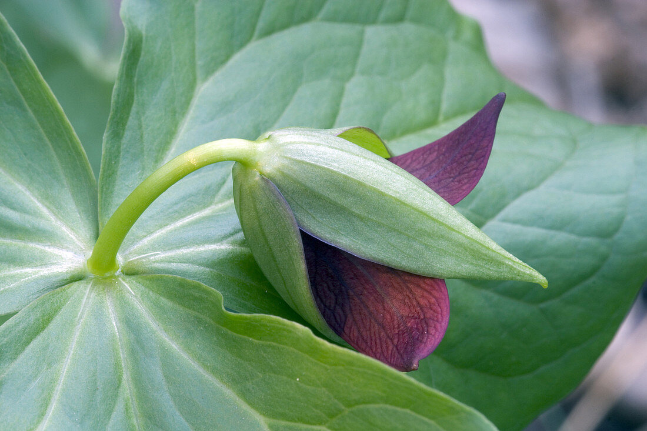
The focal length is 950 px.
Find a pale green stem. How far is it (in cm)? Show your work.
Position in the image: (155, 190)
Edges: (88, 259), (243, 139)
Apparent span = √((243 − 88)² + (259 − 139)²) = 196 px
Actual span ≈ 2.2 cm
Distance from the camera = focal length × actual span ÷ apparent span = 950 × 2.2 ÷ 196 = 10.7 cm
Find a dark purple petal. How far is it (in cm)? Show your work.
Position in the image: (376, 304)
Edges: (305, 259), (439, 342)
Apparent span = √((439 − 305)² + (342 − 259)²) = 158 px
Actual span ≈ 1.7 cm
Distance from the camera = focal length × actual span ÷ apparent span = 950 × 1.7 ÷ 158 = 10.2 cm
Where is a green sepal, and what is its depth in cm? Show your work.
Position in the image: (380, 210)
Edges: (265, 150), (544, 286)
Apparent span = √((544 − 265)² + (286 − 150)²) = 310 px
Actual span ≈ 3.4 cm
Distance from the camera = focal length × actual span ÷ apparent span = 950 × 3.4 ÷ 310 = 10.4 cm
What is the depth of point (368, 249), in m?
0.103
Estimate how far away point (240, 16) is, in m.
0.140
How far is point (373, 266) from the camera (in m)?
0.106
